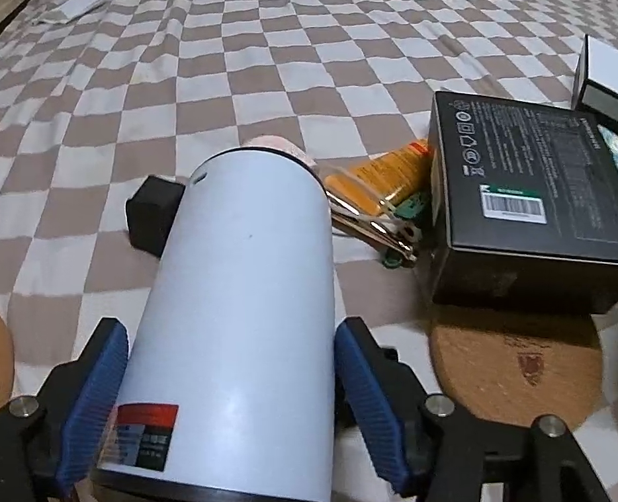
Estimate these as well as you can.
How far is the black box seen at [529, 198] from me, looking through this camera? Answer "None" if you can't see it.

149 millimeters.

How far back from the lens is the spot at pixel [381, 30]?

354 millimeters.

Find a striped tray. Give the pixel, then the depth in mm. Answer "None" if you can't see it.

None

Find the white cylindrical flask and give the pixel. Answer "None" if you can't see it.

[241, 331]

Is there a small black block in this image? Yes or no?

Yes.

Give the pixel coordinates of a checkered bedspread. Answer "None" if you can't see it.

[231, 46]

